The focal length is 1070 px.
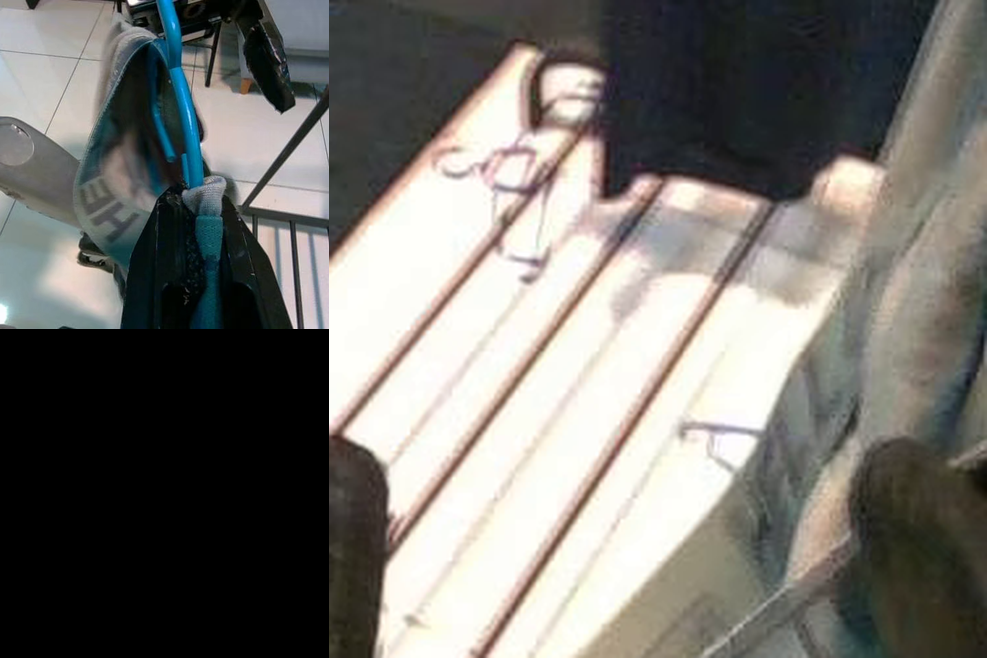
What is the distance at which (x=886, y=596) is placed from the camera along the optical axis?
97 mm

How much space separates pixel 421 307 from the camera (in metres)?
1.109

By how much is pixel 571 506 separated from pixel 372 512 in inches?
36.13

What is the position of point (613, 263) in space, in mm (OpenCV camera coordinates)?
(-51, -71, 1179)

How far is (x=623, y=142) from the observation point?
39.47 inches

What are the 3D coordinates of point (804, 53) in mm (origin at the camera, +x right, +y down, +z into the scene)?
(120, -231, 937)

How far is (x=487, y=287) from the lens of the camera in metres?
1.138

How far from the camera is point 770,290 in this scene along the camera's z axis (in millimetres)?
1197

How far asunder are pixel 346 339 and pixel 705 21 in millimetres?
473

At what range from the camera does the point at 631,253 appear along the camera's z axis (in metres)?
1.190

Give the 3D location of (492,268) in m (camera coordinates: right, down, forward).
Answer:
(-0.181, -0.065, 1.154)

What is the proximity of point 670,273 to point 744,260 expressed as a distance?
8.6cm

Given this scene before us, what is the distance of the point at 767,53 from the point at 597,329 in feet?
1.099

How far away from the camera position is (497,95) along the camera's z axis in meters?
1.315

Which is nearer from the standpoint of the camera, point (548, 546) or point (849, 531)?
point (849, 531)

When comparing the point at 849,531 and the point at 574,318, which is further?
the point at 574,318

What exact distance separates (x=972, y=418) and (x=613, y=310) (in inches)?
40.35

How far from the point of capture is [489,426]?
3.409 feet

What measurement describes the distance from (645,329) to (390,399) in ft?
0.915

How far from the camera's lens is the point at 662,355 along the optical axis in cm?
111.2
